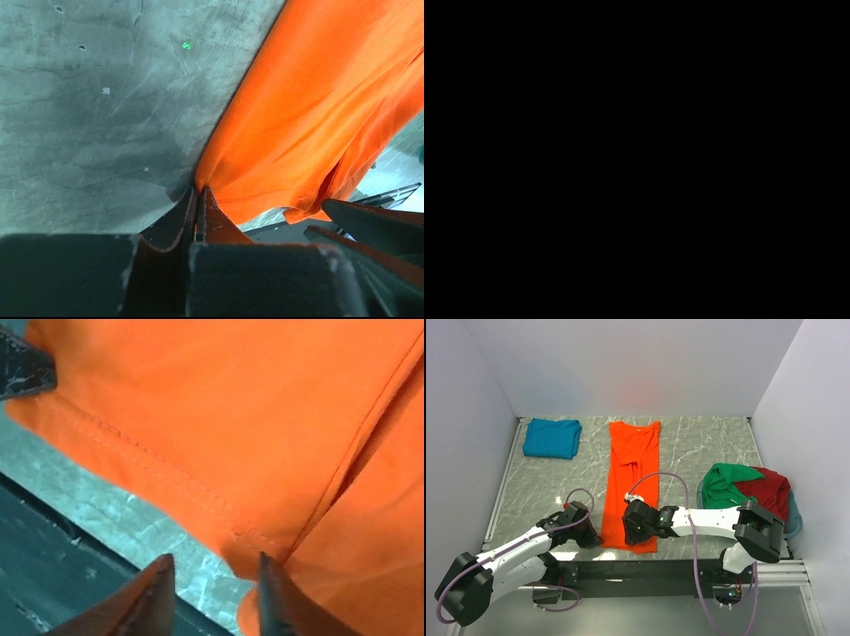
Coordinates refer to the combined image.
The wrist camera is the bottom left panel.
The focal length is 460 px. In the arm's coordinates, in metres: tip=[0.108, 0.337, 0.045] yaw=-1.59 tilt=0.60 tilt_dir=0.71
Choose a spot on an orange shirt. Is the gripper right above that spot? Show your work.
Orange shirt: at (316, 371)
Going straight down, the gripper lands at: (240, 539)
Offset right in the image ≈ 0.022 m
Offset up in the image ≈ 0.059 m
Image right, in the arm's axes = (cos(yaw), sin(yaw)) = (cos(-1.59), sin(-1.59)) = (-0.019, -1.000)
Image up, in the arm's axes = (-sin(yaw), cos(yaw)) = (1.000, -0.019)
Move = offset right · image right + offset up · image up = 0.022 · (-0.019, -1.000) + 0.059 · (1.000, -0.019) = (0.059, -0.023) m
New position = tip + move = (0.108, 0.337) + (0.059, -0.023) = (0.167, 0.314) m
Distance to move = √(0.059² + (-0.023)²) = 0.063 m
Lined up (within 0.02 m)? 0.063 ≥ 0.02, so no
